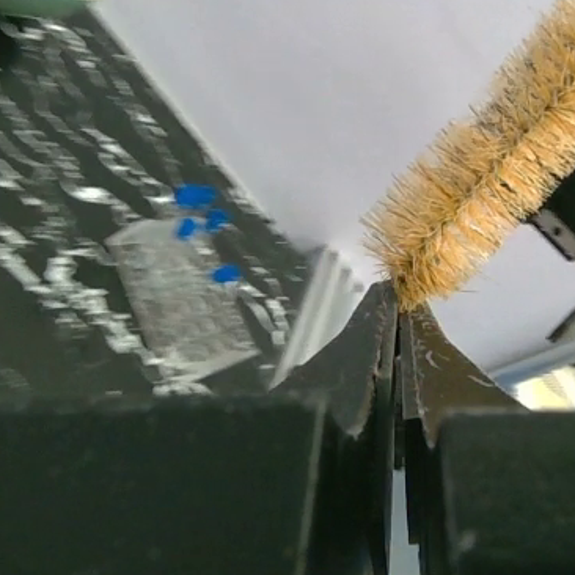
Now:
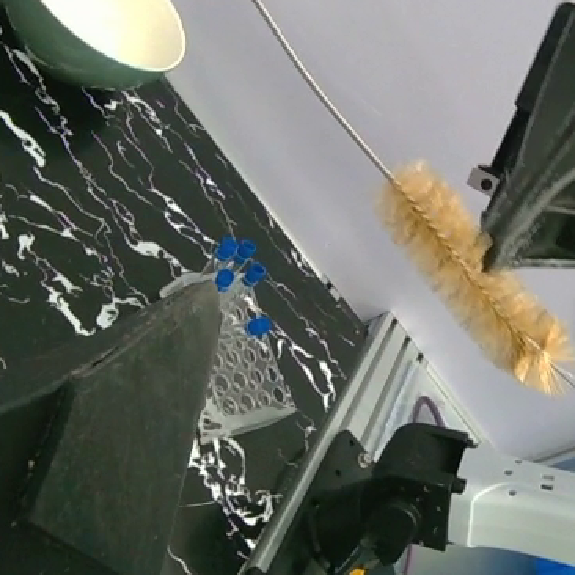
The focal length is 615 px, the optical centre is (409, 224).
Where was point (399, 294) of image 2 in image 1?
[335, 224]
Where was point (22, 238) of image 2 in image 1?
out of view
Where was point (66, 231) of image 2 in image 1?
[5, 180]
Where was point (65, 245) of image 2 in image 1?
[2, 196]
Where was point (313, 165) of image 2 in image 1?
[250, 98]
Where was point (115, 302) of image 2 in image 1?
[68, 254]
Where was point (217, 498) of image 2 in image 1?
hidden
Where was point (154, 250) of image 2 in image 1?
[100, 196]
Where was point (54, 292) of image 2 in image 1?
out of view
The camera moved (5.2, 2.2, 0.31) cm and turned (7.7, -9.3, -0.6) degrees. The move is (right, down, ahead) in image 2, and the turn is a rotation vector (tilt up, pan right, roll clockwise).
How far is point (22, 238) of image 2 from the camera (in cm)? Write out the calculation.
In image 1: out of view, so can't triangulate
Depth: about 43.9 cm
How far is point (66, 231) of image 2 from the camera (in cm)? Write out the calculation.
In image 1: (5, 180)
Lens distortion: small
Without the rotation = (5, 180) rotated by (-7.7, 9.3, 0.6) degrees = (136, 260)
Shift in x = 136 - 66 = 70 px
Pixels from centre = 136 - 409 = -273 px
Depth = (focal length * move right - pixels from centre * move ahead) / shift = (615 * 5.2 - (-273) * 0.31) / 70 = (3198 - (-84.63)) / 70 = 3282.63 / 70 = 46.9 cm
